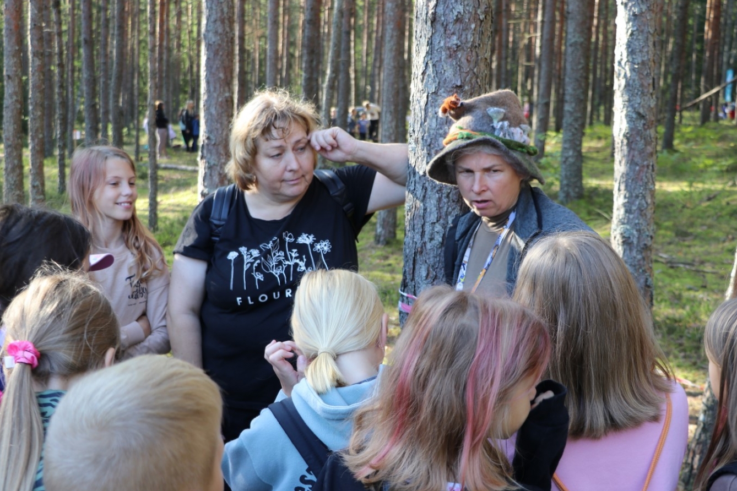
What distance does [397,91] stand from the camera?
11.0 m

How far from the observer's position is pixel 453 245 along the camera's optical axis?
2.89 m

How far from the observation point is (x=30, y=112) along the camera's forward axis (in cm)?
896

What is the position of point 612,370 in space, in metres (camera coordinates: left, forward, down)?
(-0.66, 1.81, 0.34)

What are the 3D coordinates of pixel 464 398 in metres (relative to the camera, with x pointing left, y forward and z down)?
(-0.21, 1.48, 0.34)

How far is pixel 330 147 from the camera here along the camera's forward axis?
2.93 meters

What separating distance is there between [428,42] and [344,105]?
12237 millimetres

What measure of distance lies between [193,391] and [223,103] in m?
4.99

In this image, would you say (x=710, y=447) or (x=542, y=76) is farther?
(x=542, y=76)

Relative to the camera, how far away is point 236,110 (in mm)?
13795

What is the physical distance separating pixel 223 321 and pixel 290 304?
1.03 feet

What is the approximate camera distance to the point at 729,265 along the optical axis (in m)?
8.90

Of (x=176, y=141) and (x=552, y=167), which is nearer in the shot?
(x=552, y=167)

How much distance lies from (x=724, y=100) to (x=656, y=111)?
3403 centimetres

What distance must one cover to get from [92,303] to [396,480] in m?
1.15

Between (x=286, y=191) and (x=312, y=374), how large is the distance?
1201mm

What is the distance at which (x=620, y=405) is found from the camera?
178 cm

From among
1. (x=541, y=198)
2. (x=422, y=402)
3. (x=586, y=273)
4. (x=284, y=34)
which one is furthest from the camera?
(x=284, y=34)

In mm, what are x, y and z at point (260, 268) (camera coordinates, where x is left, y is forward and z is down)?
(465, 2895, 101)

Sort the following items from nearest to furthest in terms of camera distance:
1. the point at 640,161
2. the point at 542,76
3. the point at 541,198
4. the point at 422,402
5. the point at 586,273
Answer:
1. the point at 422,402
2. the point at 586,273
3. the point at 541,198
4. the point at 640,161
5. the point at 542,76

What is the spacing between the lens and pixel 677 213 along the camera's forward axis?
38.6ft

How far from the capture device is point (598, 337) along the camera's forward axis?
71.0 inches

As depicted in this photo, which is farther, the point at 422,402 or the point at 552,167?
the point at 552,167
